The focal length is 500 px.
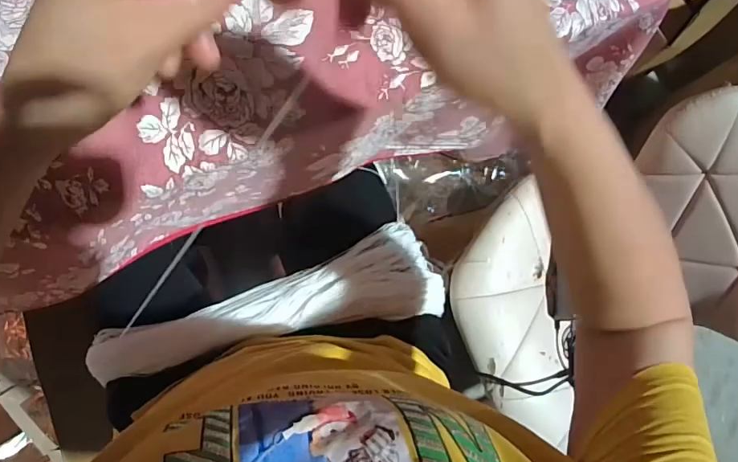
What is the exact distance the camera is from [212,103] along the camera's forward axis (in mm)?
309

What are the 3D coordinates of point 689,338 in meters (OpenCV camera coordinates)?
(0.200, 0.073, 0.254)

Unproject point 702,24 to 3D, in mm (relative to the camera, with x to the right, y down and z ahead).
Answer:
(863, -446, 944)

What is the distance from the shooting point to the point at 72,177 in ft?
0.923

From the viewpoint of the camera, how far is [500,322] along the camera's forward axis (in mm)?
669

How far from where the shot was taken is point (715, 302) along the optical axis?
0.679m

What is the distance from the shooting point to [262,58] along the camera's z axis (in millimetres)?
320

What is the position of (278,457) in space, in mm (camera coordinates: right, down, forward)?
(-41, 118, 233)

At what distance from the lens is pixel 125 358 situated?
476 millimetres

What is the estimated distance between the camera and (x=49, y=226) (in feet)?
0.920

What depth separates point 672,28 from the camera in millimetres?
966

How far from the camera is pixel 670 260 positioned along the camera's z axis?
252 mm
